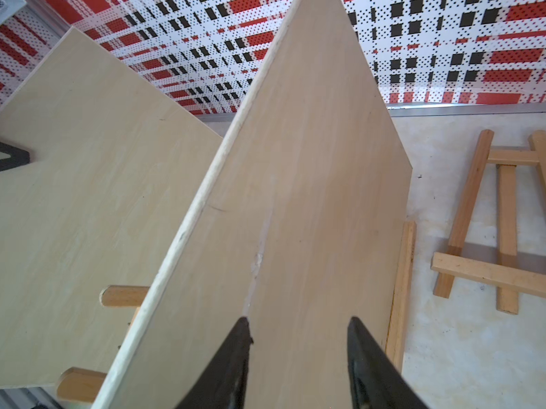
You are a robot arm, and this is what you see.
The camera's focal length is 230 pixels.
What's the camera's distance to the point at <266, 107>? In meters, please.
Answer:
roughly 0.133 meters
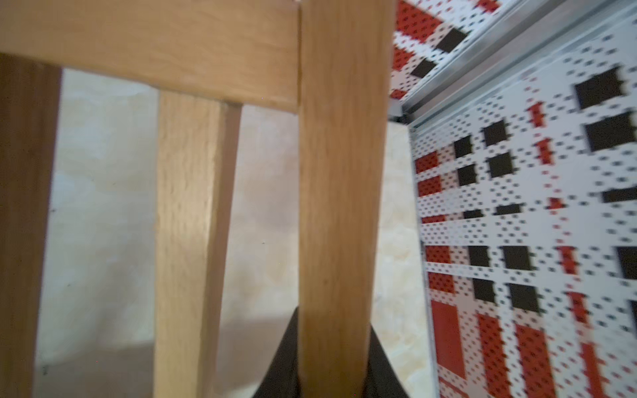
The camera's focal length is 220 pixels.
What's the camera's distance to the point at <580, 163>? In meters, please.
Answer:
roughly 0.162 meters
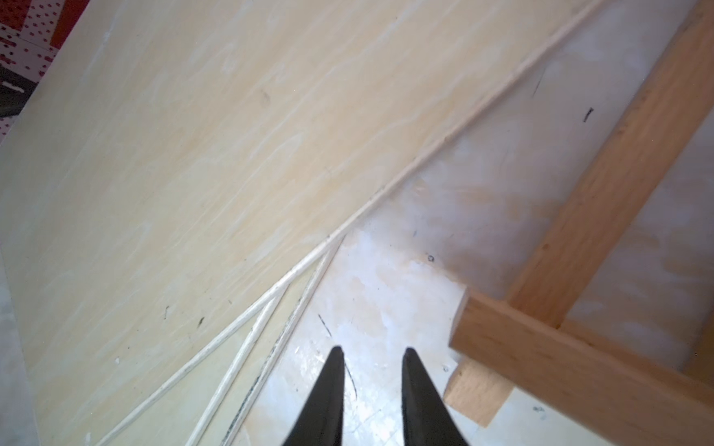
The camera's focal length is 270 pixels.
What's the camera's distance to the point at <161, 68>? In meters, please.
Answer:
roughly 0.232 meters
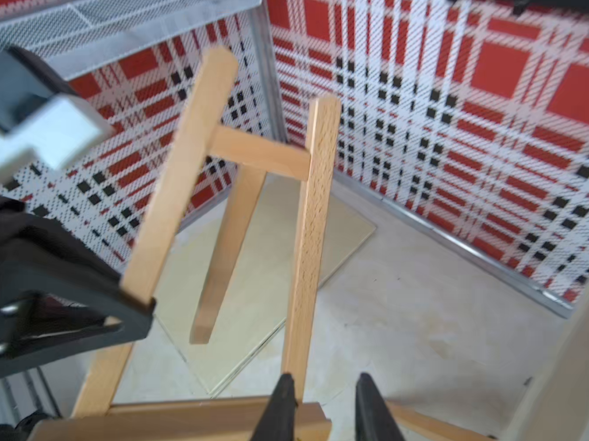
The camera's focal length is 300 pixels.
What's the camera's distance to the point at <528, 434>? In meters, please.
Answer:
roughly 0.194 meters
